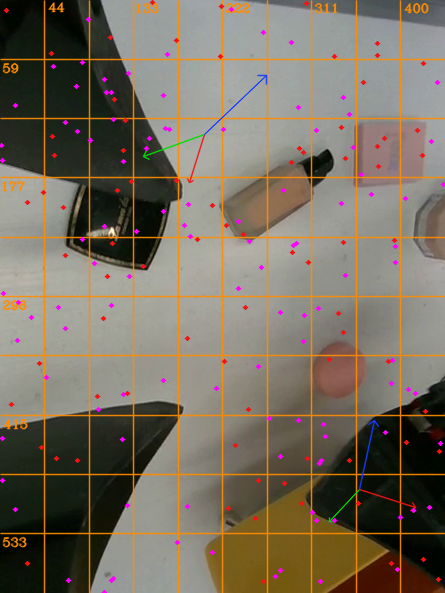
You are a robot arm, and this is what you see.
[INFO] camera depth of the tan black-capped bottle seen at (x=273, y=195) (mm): 342
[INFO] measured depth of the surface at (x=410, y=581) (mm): 317
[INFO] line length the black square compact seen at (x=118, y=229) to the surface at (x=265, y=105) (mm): 157
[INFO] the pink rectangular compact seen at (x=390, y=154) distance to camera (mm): 403
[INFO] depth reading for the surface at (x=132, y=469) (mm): 99
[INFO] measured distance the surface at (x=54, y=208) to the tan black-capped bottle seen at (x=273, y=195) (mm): 164
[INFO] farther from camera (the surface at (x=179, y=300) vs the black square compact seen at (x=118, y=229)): surface at (x=179, y=300)
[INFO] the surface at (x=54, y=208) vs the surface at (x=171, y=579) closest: surface at (x=54, y=208)
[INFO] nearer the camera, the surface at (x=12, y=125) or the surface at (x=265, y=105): surface at (x=12, y=125)
